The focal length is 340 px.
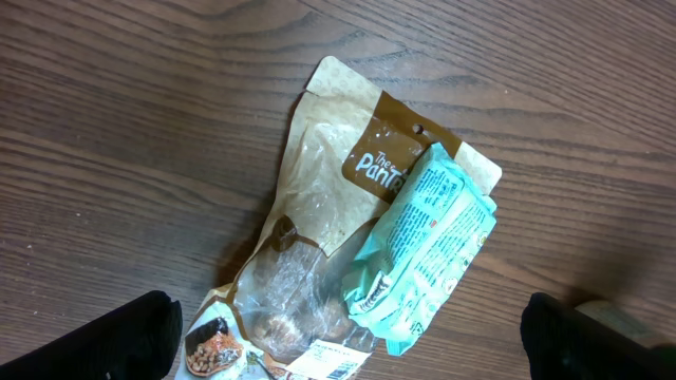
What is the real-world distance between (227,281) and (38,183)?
5.16 inches

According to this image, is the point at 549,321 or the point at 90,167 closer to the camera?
the point at 549,321

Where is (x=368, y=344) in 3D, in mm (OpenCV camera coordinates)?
(20, 109, 242)

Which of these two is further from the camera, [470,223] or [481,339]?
[481,339]

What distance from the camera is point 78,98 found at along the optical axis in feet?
0.65

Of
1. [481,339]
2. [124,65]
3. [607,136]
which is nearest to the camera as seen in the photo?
[124,65]

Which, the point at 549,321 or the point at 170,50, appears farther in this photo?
the point at 170,50

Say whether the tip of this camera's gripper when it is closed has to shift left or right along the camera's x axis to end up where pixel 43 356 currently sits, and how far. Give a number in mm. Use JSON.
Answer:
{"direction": "left", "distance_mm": 51}

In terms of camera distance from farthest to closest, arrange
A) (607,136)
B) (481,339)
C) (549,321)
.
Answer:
(481,339) > (607,136) > (549,321)

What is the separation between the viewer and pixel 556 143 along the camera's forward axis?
255 mm

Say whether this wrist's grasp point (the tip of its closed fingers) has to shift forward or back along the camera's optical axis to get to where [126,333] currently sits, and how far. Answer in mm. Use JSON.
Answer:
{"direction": "back", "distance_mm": 21}

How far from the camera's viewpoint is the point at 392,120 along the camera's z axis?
0.722 feet

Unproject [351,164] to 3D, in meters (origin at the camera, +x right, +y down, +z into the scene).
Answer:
(0.008, -0.016, 0.215)

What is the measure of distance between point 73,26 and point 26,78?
0.132 feet

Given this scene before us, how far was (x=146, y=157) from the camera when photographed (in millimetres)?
214

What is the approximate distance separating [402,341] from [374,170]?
11.5 centimetres

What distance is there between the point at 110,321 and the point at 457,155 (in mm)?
222

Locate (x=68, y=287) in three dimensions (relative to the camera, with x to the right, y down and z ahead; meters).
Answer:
(-0.183, 0.066, 0.229)

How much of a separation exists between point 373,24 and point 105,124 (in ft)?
0.57

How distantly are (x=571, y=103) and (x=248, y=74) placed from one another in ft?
0.75

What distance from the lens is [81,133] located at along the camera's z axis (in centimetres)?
20.5

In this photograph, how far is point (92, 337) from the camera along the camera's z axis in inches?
2.64

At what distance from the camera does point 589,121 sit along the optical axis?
0.26m

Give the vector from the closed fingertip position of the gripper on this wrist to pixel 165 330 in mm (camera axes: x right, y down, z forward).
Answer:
(-45, 4, -5)

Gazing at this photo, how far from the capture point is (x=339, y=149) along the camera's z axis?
0.691 feet

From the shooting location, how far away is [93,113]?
203 mm

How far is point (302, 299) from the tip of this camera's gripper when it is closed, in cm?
13.1
